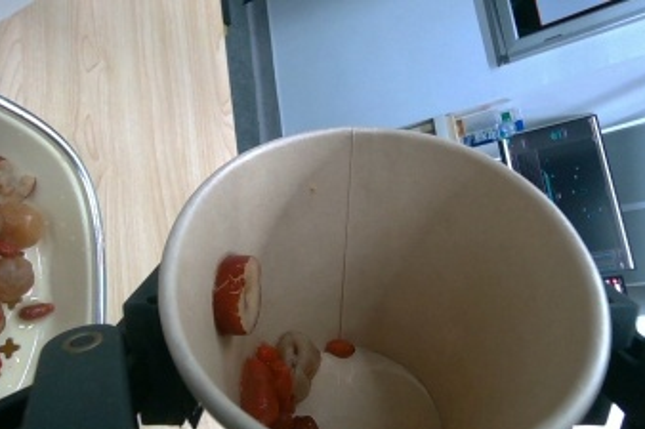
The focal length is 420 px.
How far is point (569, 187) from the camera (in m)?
1.57
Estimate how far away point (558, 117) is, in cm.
154.2
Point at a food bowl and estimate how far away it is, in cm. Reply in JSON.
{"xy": [426, 264], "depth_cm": 11.9}
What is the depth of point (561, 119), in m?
1.58
